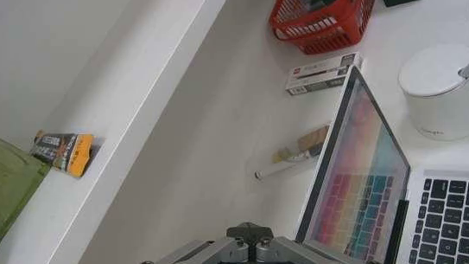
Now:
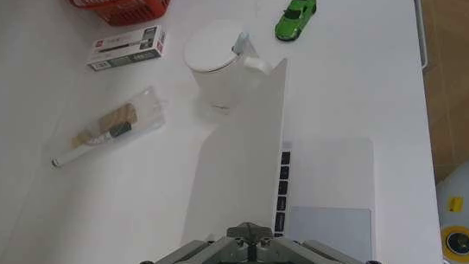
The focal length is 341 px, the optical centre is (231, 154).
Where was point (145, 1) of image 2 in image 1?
[345, 30]
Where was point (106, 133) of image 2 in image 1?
[305, 152]
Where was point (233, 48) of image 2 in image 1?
[460, 72]
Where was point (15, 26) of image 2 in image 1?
[235, 59]
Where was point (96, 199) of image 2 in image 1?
[294, 212]
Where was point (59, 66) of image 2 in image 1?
[262, 91]
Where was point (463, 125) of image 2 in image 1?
out of view
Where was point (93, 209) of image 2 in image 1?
[292, 220]
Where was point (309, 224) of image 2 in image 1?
out of view
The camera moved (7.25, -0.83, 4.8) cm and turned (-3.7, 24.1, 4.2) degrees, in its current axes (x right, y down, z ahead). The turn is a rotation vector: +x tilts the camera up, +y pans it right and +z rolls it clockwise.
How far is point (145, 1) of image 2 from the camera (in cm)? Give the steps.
Match in image 1: (345, 30)
Lens distortion: small
Without the rotation = (345, 30) rotated by (3.7, -24.1, -4.2) degrees = (189, 7)
Disparity in x = 189 - 145 = 44 px
Pixels from centre = 189 - 231 = -42 px
Depth = (focal length · move right - pixels from centre · move ahead) / disparity = (341 · 7.25 - (-42) · 4.8) / 44 = (2472.25 - (-201.6)) / 44 = 2673.85 / 44 = 60.8 cm
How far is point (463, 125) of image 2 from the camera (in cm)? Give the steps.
Match in image 1: out of view, so can't triangulate
Estimated depth ≈ 105.8 cm
